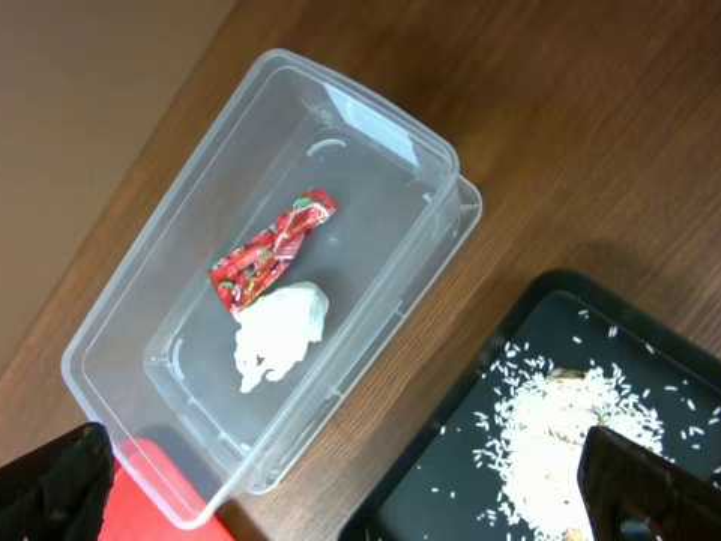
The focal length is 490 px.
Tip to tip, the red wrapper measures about thirteen centimetres.
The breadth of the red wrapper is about four centimetres.
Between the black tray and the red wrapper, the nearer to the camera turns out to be the black tray.
